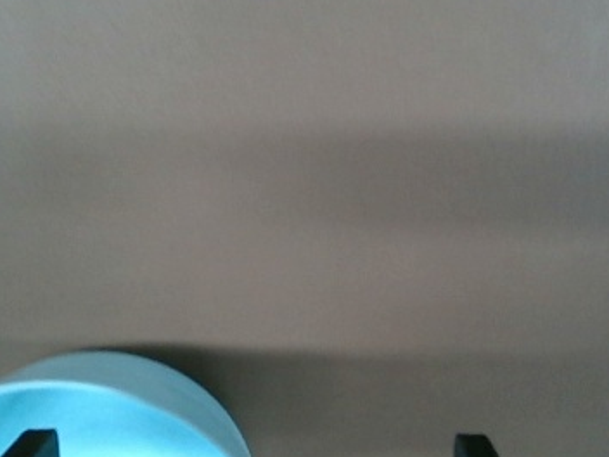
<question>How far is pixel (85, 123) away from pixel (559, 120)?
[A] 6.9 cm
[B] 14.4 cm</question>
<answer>[B]</answer>
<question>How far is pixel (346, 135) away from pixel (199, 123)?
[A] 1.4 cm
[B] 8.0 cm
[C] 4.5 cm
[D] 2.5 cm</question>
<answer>[C]</answer>
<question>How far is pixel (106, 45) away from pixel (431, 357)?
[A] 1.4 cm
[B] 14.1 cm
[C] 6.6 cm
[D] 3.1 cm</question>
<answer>[B]</answer>
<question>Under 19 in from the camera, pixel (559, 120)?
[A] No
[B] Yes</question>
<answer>[B]</answer>
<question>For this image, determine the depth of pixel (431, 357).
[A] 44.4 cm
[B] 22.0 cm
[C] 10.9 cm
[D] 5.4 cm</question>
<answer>[B]</answer>
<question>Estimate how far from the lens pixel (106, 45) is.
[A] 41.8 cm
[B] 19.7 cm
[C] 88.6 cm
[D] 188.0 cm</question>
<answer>[B]</answer>
